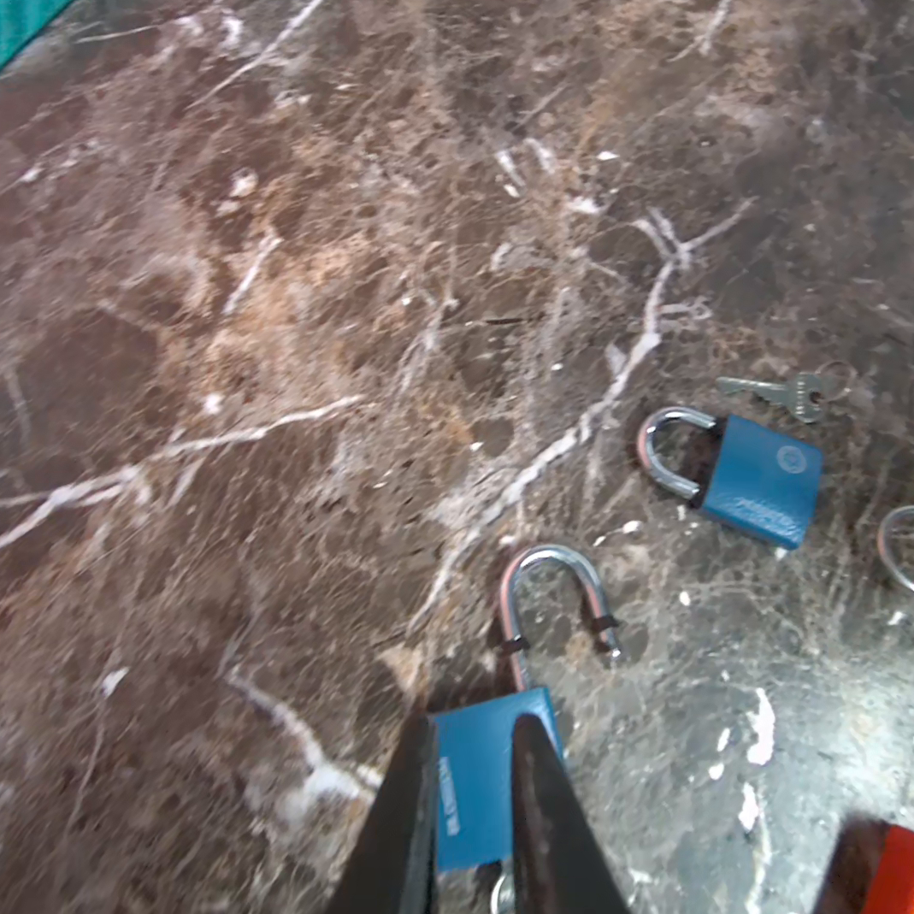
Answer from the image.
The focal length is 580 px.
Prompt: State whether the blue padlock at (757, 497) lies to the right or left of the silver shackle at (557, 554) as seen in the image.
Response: right

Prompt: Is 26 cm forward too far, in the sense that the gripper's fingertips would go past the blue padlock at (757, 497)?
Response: Yes

